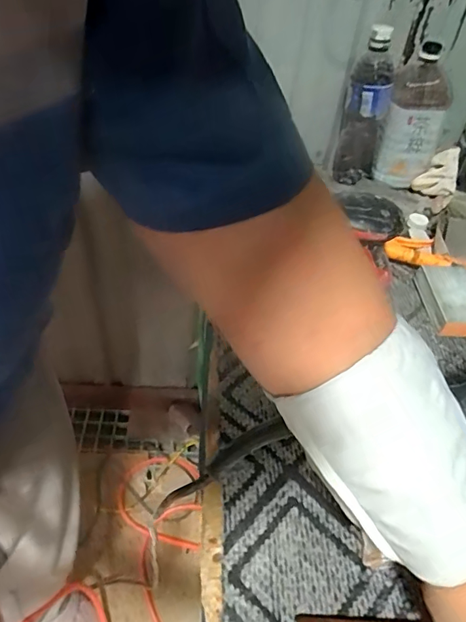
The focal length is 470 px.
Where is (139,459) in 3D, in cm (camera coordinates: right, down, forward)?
(-25.2, 40.0, 127.5)

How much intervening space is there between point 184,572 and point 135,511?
183 mm

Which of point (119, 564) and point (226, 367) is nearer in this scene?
point (226, 367)

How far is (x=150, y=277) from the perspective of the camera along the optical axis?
3.534ft

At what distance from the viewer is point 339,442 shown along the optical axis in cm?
24.0

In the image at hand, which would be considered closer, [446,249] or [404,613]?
[404,613]

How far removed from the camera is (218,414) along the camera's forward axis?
0.463 meters

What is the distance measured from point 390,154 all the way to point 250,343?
0.646m

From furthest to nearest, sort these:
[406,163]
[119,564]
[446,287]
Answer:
[119,564] → [406,163] → [446,287]

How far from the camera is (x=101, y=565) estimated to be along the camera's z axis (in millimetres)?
1076

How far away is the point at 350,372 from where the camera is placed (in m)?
0.227

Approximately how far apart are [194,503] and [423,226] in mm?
849

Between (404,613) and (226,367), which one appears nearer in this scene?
(404,613)

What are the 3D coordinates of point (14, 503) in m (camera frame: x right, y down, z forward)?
(-0.230, 0.203, 0.499)

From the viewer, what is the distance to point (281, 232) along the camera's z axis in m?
0.219

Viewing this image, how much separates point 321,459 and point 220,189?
0.493 ft

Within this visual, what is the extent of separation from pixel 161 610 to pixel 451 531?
997mm

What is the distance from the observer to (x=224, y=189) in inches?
7.94

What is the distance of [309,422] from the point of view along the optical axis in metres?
0.247

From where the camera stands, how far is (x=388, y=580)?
37.5cm

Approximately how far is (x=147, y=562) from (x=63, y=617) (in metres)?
0.222

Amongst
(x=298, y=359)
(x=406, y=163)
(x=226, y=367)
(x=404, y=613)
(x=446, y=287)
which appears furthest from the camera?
(x=406, y=163)

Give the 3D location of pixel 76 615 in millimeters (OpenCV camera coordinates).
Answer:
(-317, 617, 961)
